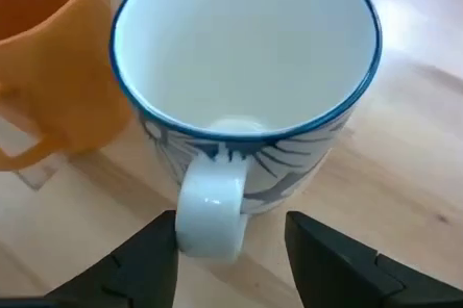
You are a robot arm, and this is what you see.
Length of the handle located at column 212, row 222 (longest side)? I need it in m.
0.030 m
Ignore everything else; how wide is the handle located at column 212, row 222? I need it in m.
0.017 m
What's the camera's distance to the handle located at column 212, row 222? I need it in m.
0.092 m
